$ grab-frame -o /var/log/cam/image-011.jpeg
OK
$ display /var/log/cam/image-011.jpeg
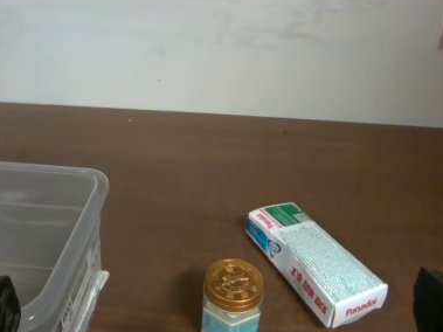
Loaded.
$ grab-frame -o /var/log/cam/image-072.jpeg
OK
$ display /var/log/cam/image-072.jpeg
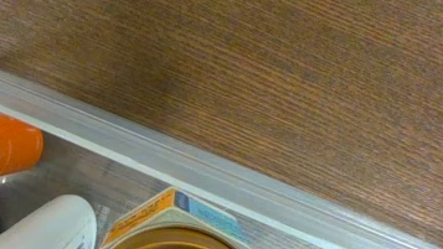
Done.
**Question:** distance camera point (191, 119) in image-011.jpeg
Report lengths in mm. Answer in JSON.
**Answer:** {"result_mm": 597}

